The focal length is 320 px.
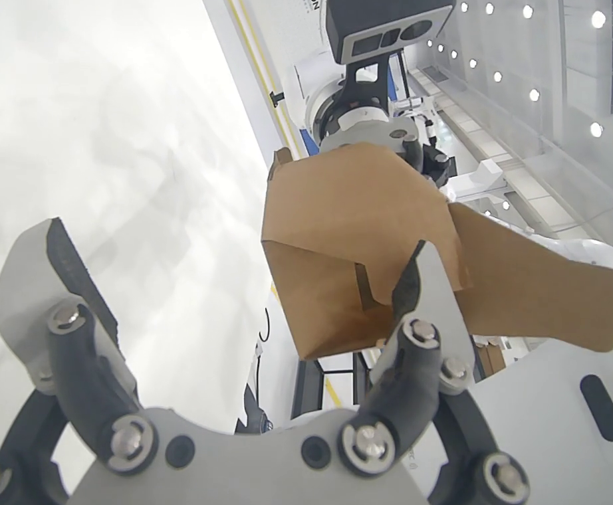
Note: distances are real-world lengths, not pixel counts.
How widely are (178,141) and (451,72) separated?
7.482 metres

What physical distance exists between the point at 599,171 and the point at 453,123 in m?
2.446

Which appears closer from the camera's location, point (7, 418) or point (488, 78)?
point (7, 418)

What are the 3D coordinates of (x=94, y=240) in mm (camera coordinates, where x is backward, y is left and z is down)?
(-246, 180, -9)

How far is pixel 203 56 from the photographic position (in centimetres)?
49.3

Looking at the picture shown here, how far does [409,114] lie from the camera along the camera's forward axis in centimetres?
28.7

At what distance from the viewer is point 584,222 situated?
475.5 cm

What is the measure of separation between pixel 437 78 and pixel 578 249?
705.7 centimetres

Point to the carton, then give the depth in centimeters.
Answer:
(352, 231), 13.7 centimeters

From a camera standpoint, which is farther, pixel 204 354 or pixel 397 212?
pixel 204 354

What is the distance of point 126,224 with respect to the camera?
0.284 meters

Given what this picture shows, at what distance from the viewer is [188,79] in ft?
1.430

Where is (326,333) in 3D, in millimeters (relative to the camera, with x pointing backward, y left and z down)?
(-173, -10, 42)

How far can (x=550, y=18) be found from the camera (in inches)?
163.88

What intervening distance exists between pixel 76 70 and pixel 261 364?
1.762 metres

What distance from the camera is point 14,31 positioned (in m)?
0.190

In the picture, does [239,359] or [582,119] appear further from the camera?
[582,119]

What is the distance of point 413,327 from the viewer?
0.303ft
